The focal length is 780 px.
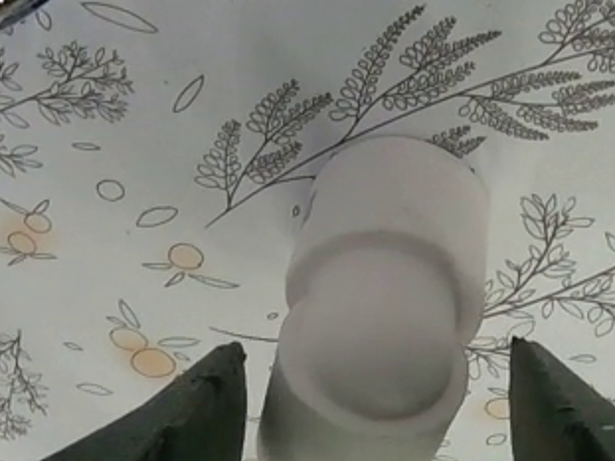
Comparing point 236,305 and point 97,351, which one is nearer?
point 236,305

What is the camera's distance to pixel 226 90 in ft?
0.503

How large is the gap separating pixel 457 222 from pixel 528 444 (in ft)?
0.140

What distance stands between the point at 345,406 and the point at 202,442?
22 millimetres

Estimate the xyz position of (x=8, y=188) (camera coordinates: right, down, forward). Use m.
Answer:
(-0.066, -0.009, 0.181)

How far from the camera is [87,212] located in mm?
181

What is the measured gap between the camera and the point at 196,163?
166mm

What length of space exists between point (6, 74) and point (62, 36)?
0.054ft

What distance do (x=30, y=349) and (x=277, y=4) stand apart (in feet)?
0.416

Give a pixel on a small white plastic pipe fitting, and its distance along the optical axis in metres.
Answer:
(376,311), 0.123 metres

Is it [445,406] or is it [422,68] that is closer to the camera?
[445,406]

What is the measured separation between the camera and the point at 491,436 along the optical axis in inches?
8.09

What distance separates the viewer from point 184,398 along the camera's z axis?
0.114 meters

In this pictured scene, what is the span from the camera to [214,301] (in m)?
0.192

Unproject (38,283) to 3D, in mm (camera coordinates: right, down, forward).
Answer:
(-66, 14, 200)

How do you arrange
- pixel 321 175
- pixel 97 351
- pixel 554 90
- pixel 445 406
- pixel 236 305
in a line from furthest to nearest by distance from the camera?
pixel 97 351
pixel 236 305
pixel 321 175
pixel 554 90
pixel 445 406

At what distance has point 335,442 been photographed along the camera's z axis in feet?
0.379

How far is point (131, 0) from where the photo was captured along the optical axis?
14.6 cm
